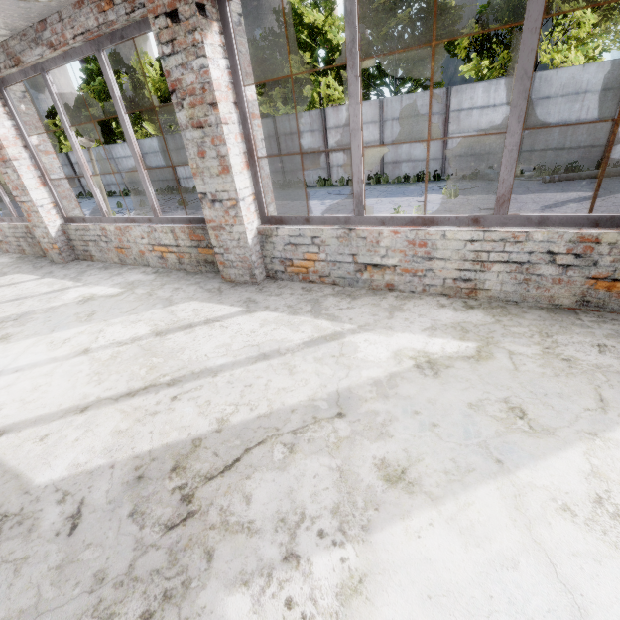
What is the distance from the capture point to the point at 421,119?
14.9 metres

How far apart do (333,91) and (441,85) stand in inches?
258

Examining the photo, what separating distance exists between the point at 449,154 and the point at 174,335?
53.1 ft

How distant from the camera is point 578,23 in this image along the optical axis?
48.8 feet

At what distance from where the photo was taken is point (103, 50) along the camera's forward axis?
3827mm

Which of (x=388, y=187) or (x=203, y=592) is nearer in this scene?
(x=203, y=592)

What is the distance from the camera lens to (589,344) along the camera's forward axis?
2402mm

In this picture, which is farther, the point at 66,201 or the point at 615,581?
the point at 66,201

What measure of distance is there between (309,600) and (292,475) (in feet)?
1.82

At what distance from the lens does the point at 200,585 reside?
1390mm

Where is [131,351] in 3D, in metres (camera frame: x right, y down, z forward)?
(-1.74, 0.41, 3.10)

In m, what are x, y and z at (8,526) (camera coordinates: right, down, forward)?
(-1.64, 1.17, 1.73)

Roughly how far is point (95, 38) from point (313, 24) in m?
19.2

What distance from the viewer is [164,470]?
6.26ft

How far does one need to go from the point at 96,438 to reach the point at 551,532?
265 cm

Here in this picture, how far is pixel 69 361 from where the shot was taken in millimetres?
3081

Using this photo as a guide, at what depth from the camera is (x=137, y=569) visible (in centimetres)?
147

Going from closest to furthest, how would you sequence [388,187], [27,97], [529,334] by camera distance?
[529,334], [27,97], [388,187]

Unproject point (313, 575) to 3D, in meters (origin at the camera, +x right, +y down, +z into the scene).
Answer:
(0.02, 1.14, 1.37)

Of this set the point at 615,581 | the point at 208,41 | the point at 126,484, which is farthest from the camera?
the point at 208,41

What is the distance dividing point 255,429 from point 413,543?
1.09 m

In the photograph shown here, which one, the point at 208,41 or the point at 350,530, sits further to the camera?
the point at 208,41

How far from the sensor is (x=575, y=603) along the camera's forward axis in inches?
47.2
